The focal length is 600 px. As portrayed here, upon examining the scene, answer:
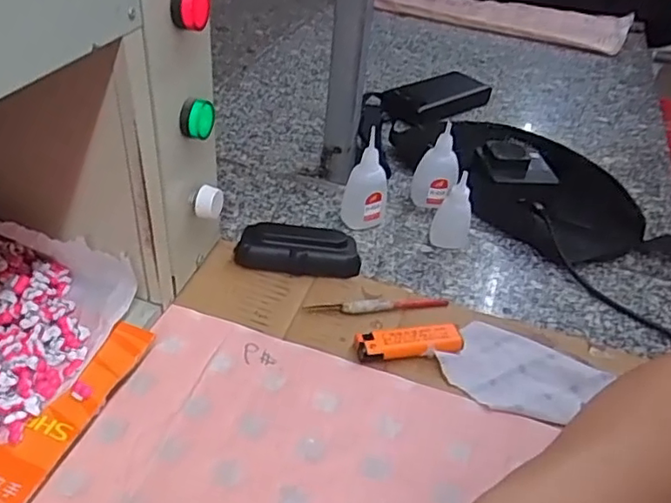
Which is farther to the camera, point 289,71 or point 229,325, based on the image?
point 289,71

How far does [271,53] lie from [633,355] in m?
0.656

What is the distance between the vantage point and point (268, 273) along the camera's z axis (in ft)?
1.666

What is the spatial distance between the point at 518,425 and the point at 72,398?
0.963ft

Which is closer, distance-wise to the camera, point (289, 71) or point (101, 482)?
point (101, 482)

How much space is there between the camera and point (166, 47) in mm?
368

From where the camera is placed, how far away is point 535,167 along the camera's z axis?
0.630 meters

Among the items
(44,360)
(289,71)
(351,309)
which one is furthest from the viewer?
(289,71)

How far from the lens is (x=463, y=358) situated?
450mm

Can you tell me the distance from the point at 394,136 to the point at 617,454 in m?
0.455

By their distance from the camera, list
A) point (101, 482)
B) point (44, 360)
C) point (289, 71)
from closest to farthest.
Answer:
point (101, 482)
point (44, 360)
point (289, 71)

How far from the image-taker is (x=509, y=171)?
624 millimetres

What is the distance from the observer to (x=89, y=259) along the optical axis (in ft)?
1.395

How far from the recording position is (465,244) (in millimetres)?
570

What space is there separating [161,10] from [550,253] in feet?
1.312

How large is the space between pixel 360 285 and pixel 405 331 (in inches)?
2.69

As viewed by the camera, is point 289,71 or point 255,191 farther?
point 289,71

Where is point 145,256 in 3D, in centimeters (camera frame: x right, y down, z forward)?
(-13.6, 0.3, 42.1)

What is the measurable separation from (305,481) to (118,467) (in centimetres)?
11.4

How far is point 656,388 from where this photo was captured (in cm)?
35.9

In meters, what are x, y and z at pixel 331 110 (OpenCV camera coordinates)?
(-0.005, -0.141, 0.600)

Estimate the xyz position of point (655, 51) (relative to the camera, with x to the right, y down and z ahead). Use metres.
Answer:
(0.773, -0.484, 1.494)

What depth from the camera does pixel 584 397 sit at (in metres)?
0.434
